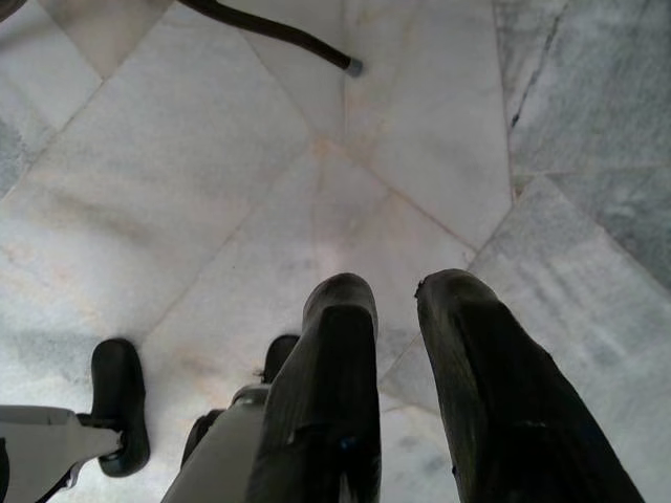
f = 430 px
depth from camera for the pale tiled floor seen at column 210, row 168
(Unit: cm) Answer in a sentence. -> The camera sees the pale tiled floor seen at column 210, row 168 at a depth of 65.3 centimeters.
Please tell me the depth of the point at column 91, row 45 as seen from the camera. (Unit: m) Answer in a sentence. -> The estimated depth of the point at column 91, row 45 from the camera is 0.660 meters.
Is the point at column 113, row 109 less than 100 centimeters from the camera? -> Yes
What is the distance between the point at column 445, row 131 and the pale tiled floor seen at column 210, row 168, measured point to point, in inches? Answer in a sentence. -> The point at column 445, row 131 and the pale tiled floor seen at column 210, row 168 sit about 14.5 inches from each other.
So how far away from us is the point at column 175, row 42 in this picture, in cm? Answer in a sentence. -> The distance from the camera to the point at column 175, row 42 is 66.0 centimeters.
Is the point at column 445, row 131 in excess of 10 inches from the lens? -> Yes
